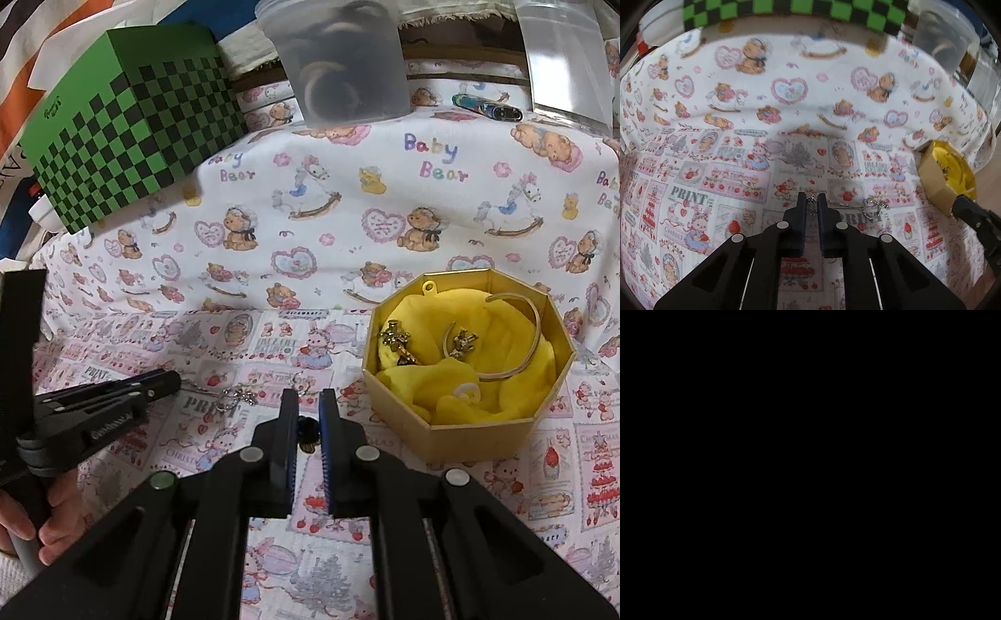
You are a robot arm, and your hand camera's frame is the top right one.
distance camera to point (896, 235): 11.7 centimetres
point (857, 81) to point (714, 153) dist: 17.3 centimetres
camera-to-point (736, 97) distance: 13.3 centimetres
